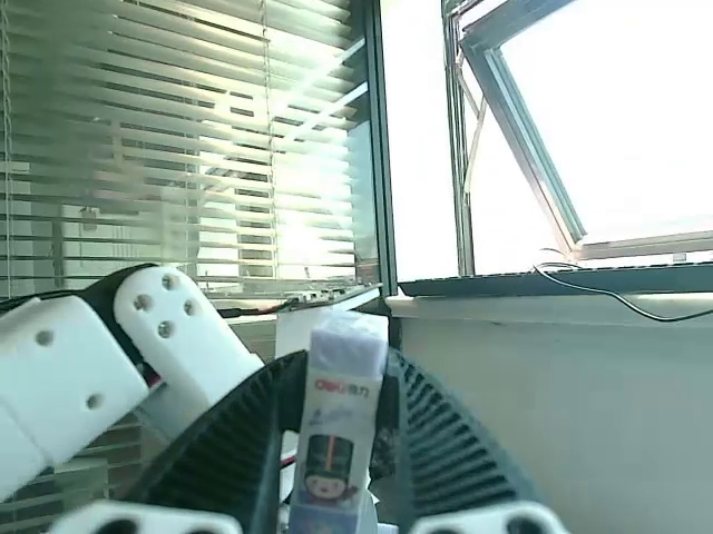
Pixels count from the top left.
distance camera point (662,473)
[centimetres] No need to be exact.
Estimated at 47 cm.
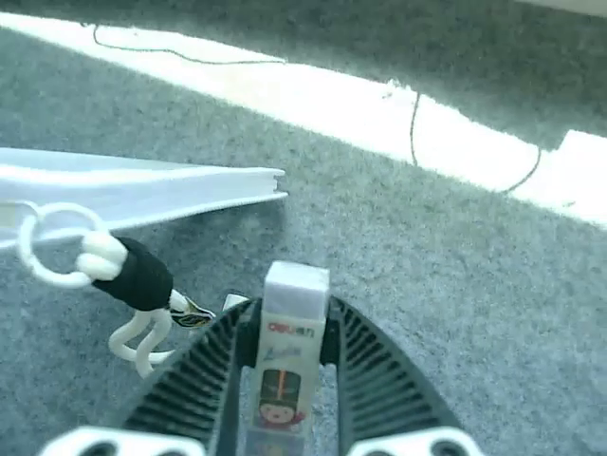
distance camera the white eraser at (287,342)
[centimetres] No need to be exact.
Estimated at 12 cm.
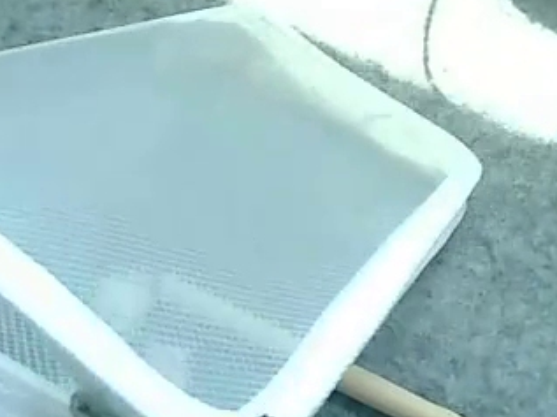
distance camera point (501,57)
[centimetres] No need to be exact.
Estimated at 34 cm.
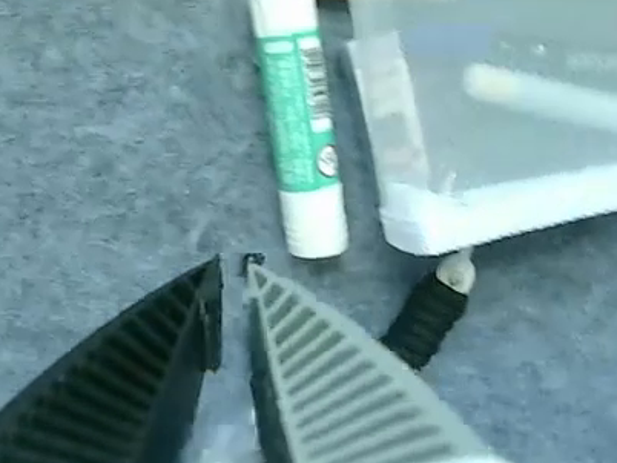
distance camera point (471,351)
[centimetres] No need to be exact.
Estimated at 25 cm.
